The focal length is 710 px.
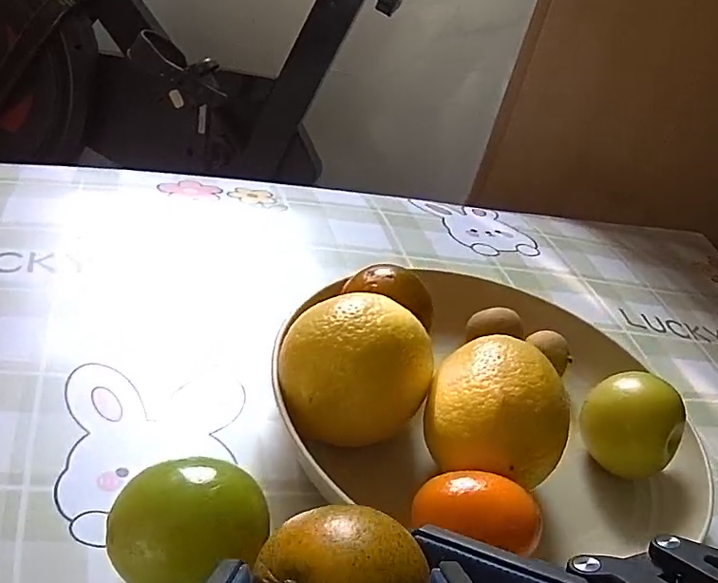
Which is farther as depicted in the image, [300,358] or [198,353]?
[198,353]

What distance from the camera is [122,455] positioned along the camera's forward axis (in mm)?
241

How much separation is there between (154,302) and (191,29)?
1.13 m

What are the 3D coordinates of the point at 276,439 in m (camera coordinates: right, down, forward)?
(-0.032, 0.057, 0.269)

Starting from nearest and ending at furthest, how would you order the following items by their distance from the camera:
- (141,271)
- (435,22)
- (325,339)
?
(325,339) → (141,271) → (435,22)

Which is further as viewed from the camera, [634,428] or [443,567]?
[634,428]

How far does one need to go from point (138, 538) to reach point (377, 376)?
0.10 metres

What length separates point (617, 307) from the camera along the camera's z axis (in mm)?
447

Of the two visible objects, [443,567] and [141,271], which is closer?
[443,567]

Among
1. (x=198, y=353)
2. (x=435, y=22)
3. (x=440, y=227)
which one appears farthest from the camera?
(x=435, y=22)

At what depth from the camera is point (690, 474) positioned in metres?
0.28

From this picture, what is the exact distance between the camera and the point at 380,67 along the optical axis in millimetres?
1329

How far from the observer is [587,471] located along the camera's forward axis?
11.44 inches

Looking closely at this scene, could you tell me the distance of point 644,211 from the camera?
658mm

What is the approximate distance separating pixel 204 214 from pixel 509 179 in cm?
35.8

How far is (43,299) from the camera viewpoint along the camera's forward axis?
1.009 feet

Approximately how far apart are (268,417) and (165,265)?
11.9 cm

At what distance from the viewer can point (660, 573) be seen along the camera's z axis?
0.493 feet

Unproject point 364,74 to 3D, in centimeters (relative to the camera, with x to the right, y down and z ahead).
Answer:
(1.2, -42.1, 133.1)

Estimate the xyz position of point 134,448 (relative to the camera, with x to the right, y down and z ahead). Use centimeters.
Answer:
(-8.2, 5.6, 24.5)

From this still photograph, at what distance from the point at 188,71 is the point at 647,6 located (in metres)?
0.53

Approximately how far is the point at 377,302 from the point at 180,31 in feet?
3.99

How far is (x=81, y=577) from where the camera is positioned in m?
0.19
